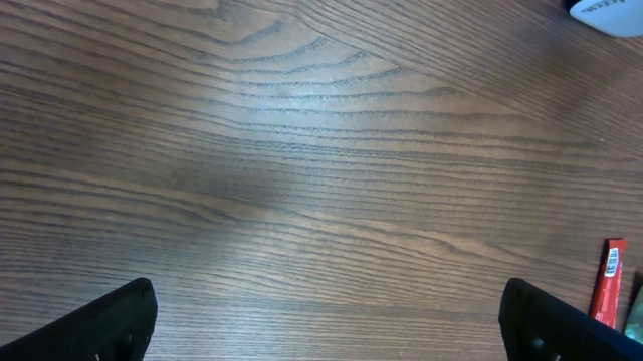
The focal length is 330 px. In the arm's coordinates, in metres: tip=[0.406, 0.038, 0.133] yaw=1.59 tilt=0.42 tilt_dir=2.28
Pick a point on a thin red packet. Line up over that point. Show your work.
Thin red packet: pixel (608, 286)
Where the gripper would land: (255, 192)
Offset right in the picture ≈ 0.397 m
Offset up in the picture ≈ -0.139 m
Picture right, in the arm's axes = (cos(yaw), sin(yaw)) = (cos(1.59), sin(1.59)) = (-0.019, 1.000)
Picture up, in the arm's axes = (-sin(yaw), cos(yaw)) = (-1.000, -0.019)
Move = offset right × picture right + offset up × picture up = 0.397 × (-0.019, 1.000) + (-0.139) × (-1.000, -0.019) = (0.131, 0.400) m
Target = tip + move = (0.406, 0.038) + (0.131, 0.400) = (0.537, 0.438) m
Distance to move = √(0.131² + 0.400²) = 0.421 m
Lined up before the move (within 0.02 m)? 0.421 ≥ 0.02, so no
